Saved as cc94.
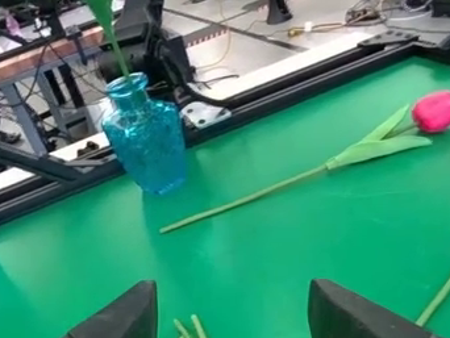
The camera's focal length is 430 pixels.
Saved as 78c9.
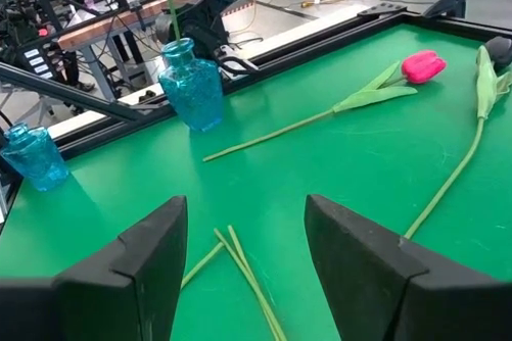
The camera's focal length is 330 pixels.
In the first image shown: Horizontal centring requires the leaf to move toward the left.
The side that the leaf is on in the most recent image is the right.
